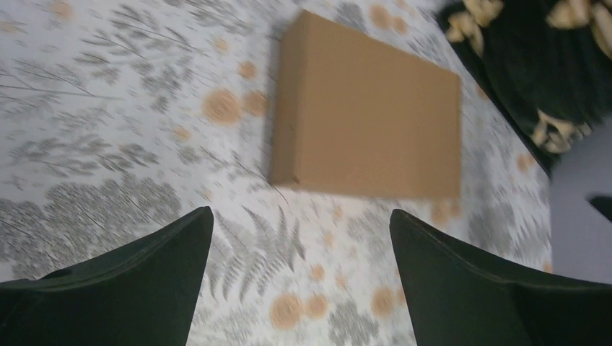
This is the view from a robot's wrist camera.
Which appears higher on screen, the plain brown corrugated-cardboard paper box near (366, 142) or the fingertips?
In the photo, the plain brown corrugated-cardboard paper box near (366, 142) appears higher than the fingertips.
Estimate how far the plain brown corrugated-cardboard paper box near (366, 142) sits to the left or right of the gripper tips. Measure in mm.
Approximately 67 mm right.
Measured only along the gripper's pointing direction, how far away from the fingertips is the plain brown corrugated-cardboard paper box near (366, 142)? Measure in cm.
Approximately 17.0 cm.
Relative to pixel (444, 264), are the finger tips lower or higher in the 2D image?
The finger tips are higher in the 2D image.
